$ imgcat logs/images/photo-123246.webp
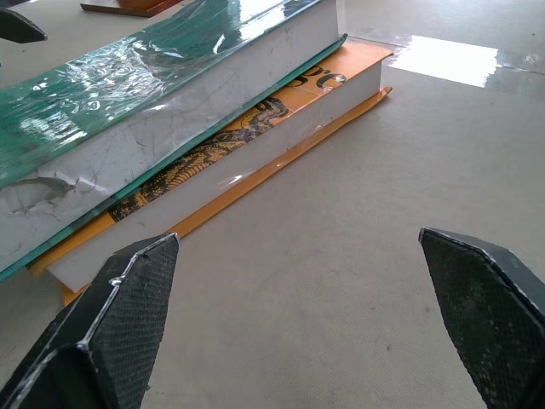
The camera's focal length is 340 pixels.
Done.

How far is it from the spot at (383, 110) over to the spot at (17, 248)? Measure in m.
~0.217 m
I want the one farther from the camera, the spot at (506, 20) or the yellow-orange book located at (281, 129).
The spot at (506, 20)
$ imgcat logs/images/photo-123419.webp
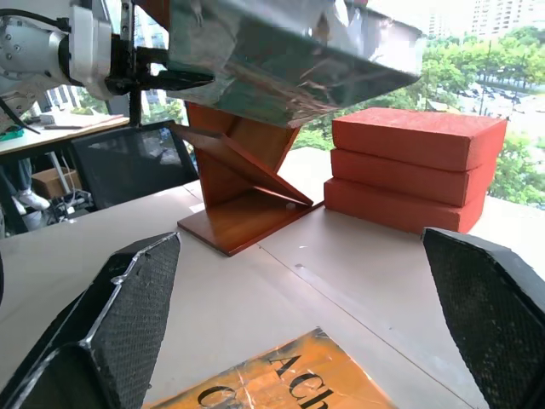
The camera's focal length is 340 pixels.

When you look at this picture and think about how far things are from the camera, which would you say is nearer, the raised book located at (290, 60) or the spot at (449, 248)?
The spot at (449, 248)
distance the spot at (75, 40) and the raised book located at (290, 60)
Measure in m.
~0.204 m
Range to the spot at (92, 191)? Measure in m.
~1.006 m
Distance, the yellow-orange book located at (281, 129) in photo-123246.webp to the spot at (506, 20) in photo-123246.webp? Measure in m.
~0.229 m
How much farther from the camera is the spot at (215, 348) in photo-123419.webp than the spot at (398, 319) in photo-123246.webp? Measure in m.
0.207 m
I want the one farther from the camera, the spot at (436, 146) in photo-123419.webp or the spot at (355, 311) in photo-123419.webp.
The spot at (436, 146) in photo-123419.webp
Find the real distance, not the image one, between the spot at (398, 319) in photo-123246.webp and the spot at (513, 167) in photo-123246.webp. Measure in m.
~0.105 m
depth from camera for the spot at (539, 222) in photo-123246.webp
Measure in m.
~0.144 m
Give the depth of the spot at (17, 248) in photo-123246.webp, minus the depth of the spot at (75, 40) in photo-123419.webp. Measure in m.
-0.169 m
